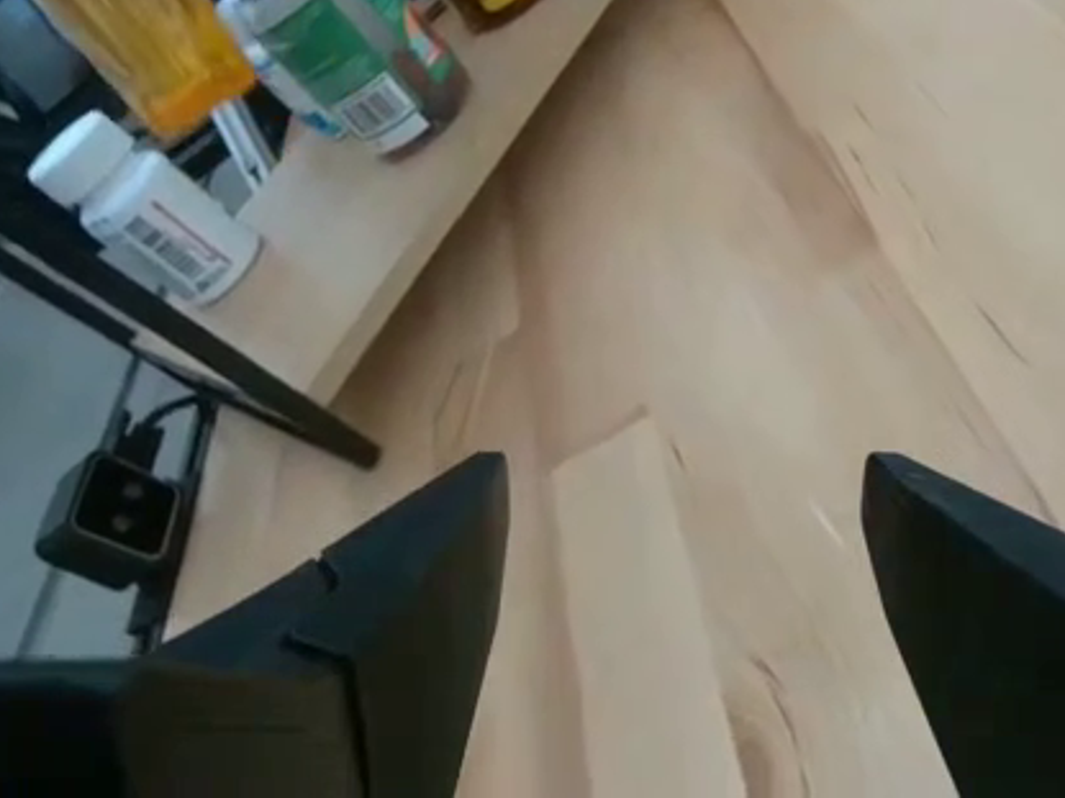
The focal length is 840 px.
Tell me how long the round white cap at 78,160 is, end to end.
A. 70 mm B. 42 mm C. 114 mm
-> B
The white bottle at 142,203 — how wide is it in reality?
A. 44 mm B. 9 mm C. 26 mm D. 15 mm
-> A
Report the depth value at the white bottle at 142,203.
A. 794 mm B. 382 mm C. 184 mm
-> B
Depth of the round white cap at 78,160 from the viewer?
A. 714 mm B. 95 mm C. 187 mm D. 365 mm
-> D
